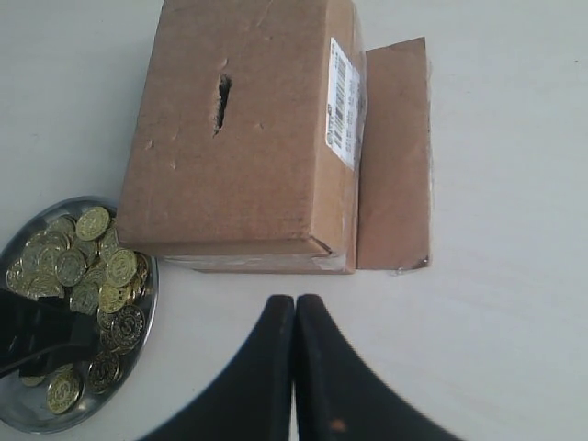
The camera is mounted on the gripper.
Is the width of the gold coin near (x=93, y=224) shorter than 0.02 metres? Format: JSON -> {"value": false}
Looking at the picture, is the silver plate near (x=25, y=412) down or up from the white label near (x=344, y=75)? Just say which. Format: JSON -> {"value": "down"}
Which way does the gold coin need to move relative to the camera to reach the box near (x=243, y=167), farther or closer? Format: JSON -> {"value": "closer"}
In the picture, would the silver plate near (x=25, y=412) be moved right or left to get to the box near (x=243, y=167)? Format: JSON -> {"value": "right"}
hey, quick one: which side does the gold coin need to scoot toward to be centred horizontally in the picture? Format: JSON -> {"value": "right"}
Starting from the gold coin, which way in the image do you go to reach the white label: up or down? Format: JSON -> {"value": "up"}
